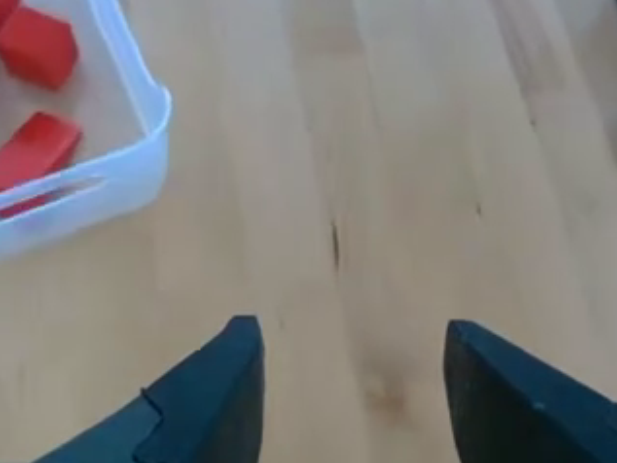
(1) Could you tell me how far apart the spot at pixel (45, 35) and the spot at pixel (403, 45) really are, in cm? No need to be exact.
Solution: Around 22 cm
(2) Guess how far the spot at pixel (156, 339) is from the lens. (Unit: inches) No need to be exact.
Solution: Around 13 in
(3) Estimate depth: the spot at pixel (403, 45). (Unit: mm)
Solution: Around 410 mm
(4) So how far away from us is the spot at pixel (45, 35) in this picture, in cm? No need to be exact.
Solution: Around 34 cm
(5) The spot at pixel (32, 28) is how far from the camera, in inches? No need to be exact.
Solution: Around 13 in
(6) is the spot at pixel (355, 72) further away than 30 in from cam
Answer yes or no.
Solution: No
